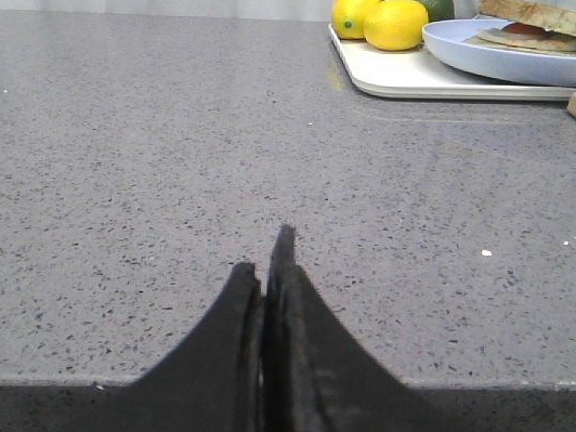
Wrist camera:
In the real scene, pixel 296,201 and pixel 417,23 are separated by 364 mm, point to point.
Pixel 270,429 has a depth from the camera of 98 mm.
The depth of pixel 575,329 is 221 mm.
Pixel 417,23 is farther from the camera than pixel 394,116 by 146 mm.
